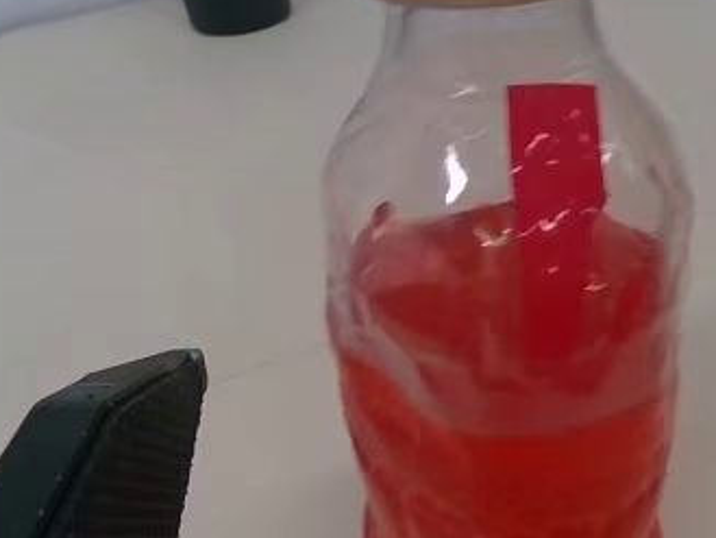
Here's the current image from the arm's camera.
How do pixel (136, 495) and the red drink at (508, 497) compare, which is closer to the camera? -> Pixel (136, 495)
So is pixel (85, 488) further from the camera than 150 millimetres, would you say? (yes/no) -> No
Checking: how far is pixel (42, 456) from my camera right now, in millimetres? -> 71 millimetres
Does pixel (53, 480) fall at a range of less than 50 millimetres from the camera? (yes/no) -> No
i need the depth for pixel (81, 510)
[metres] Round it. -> 0.07 metres
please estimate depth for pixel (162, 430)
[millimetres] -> 89 millimetres
